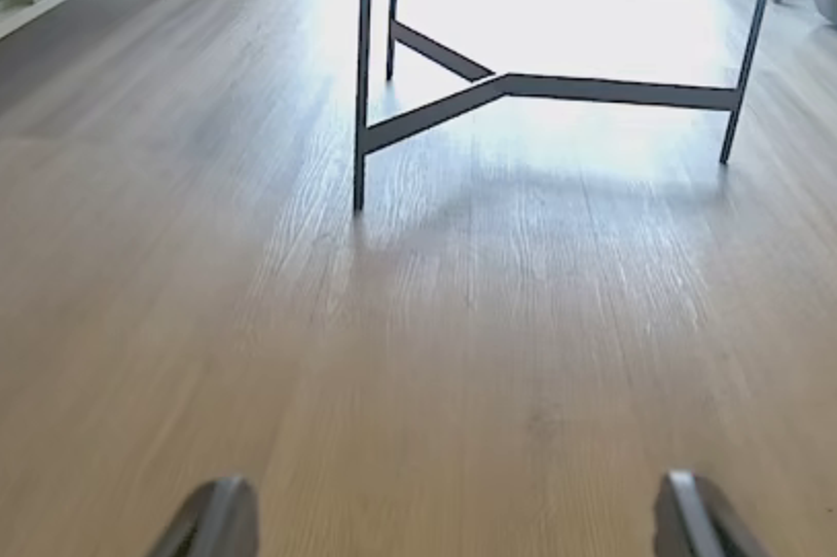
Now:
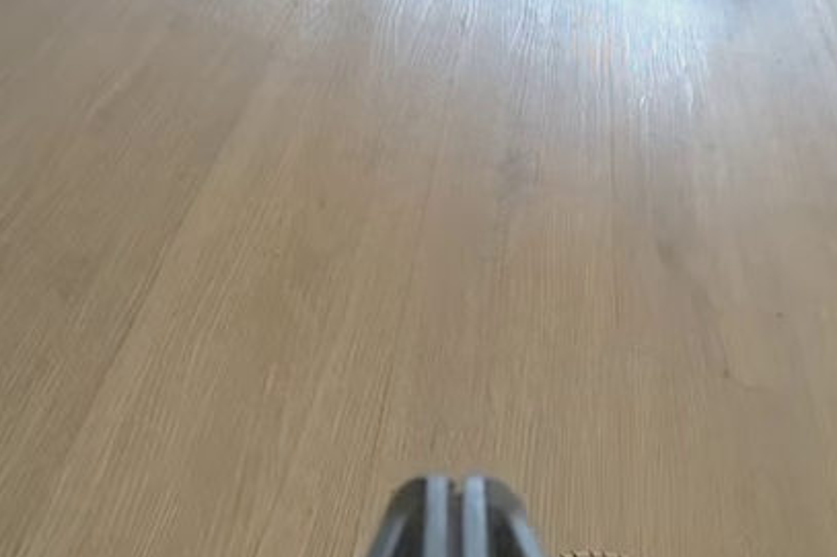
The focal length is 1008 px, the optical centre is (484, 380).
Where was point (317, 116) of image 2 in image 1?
[348, 419]
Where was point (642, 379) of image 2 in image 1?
out of view
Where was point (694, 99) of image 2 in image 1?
[699, 314]
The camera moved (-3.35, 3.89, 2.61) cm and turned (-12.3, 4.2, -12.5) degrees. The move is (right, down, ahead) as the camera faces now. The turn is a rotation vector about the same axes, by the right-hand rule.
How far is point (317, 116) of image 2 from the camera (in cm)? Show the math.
In image 1: (348, 419)
Lens distortion: small
Without the rotation = (348, 419) rotated by (12.3, -4.2, 12.5) degrees = (288, 162)
Disparity in y = 162 − 116 = 46 px
Pixels from centre = 162 − 380 = -218 px
Depth = (focal length × move down − pixels from centre × move ahead) ÷ disparity = (1008 × 3.89 − (-218) × 2.61) ÷ 46 = (3921.12 − (-568.98)) ÷ 46 = 4490.1 ÷ 46 = 97.6 cm
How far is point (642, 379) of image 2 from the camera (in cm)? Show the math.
In image 1: out of view, so can't triangulate
Depth ≈ 83.6 cm
